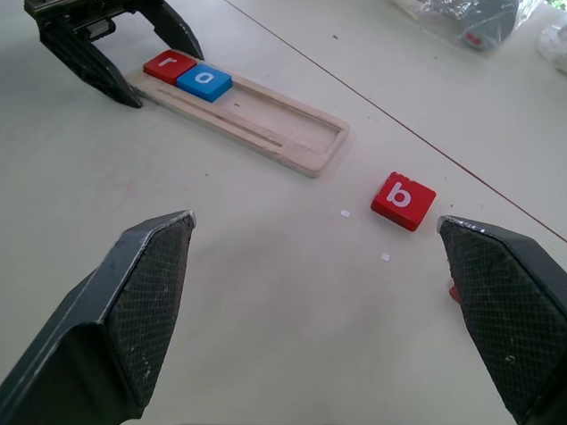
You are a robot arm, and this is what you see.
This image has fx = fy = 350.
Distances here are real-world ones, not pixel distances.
The point at column 337, row 53 to the point at column 144, row 181, how far? Roughly is fine.

218 mm

From the viewpoint of this shot, is the point at column 117, row 210 under 260 mm away? (yes/no)

yes

The point at column 479, row 171 vs the point at column 499, row 385: how much deeper into the scene is the first? Roughly is fine.

169 mm

How far away from the viewer does the point at column 529, row 201 sit? Roughly is fine.

230 mm

closer to camera: the point at column 143, row 298 or the point at column 144, row 181?

the point at column 143, row 298

How far is the point at column 337, row 53 from me, looking through this camera? Roughly is fine.

327 mm

